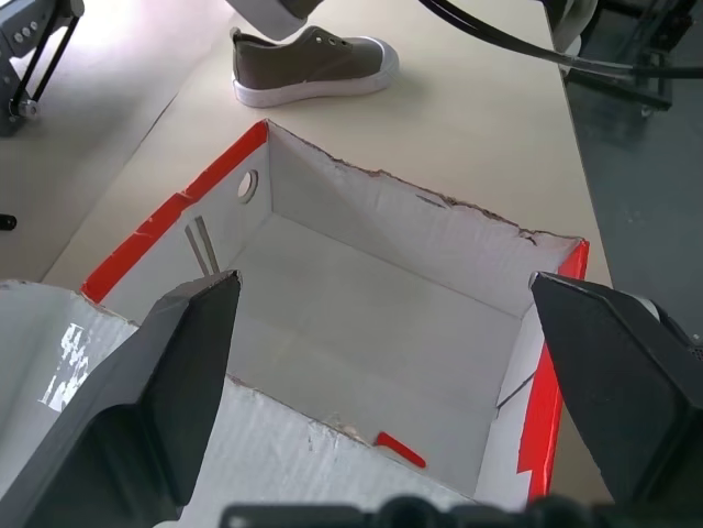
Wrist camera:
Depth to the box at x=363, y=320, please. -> 261 mm
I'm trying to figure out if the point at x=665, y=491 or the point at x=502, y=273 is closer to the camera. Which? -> the point at x=665, y=491
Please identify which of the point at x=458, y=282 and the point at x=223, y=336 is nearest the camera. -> the point at x=223, y=336
